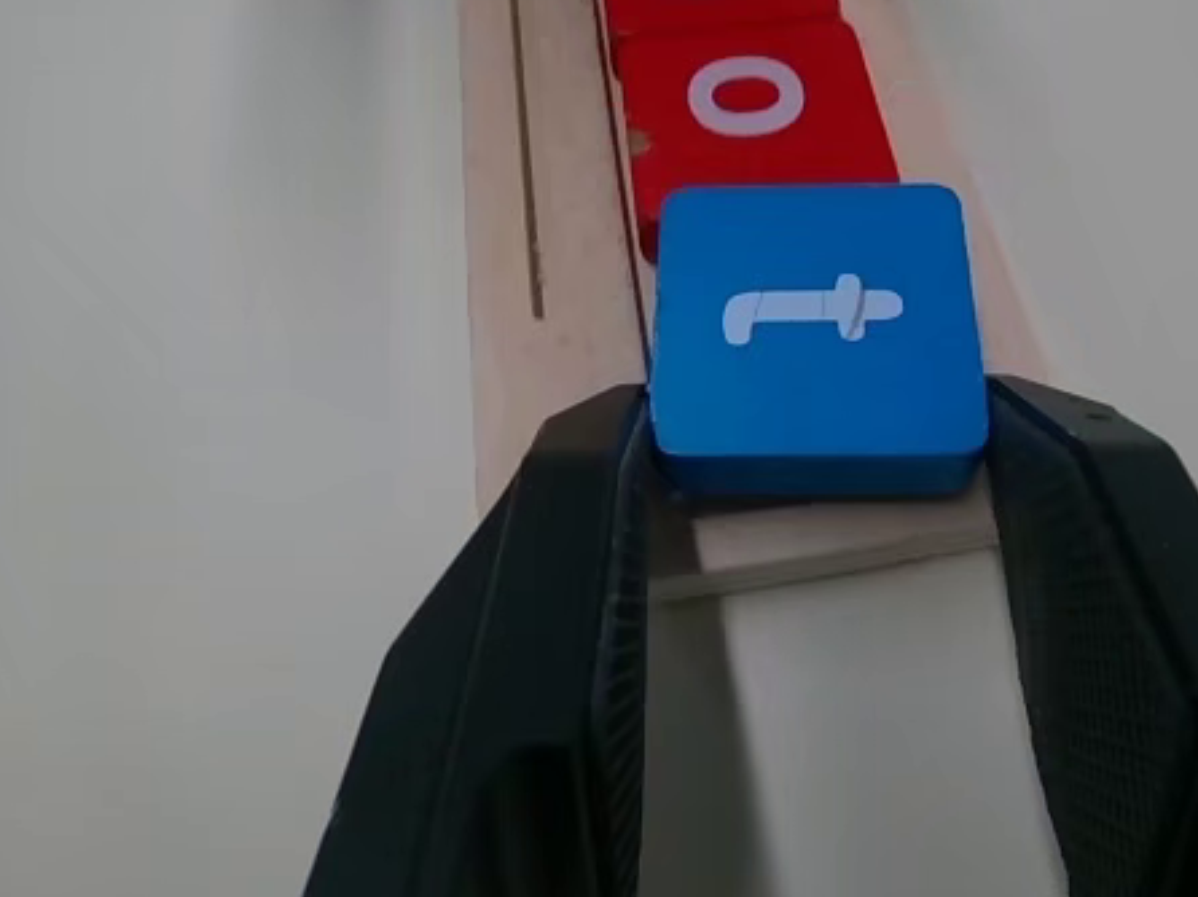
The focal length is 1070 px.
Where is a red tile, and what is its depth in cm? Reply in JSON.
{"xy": [745, 103], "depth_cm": 12.5}
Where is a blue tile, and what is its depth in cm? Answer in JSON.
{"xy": [817, 345], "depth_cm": 9.6}
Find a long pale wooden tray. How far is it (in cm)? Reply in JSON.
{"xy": [560, 288], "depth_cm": 12.4}
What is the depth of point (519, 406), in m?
0.12
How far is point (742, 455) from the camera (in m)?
0.09
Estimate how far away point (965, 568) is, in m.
0.11
